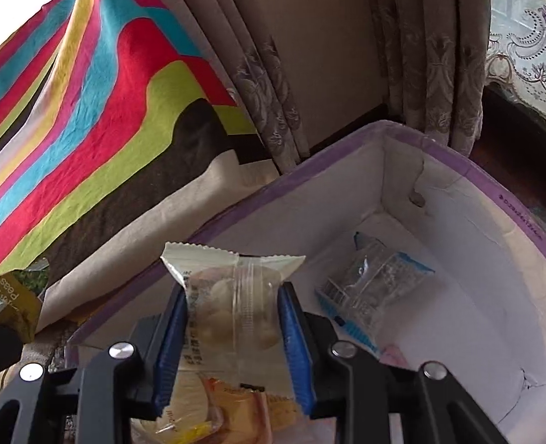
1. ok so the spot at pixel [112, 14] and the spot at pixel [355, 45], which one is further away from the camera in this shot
spot at pixel [355, 45]
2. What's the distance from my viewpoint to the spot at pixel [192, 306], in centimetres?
10.7
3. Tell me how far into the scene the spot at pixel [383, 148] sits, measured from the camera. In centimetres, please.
22.4
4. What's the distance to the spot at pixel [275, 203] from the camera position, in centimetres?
21.5
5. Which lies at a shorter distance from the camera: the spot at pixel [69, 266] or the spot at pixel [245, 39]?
spot at pixel [69, 266]
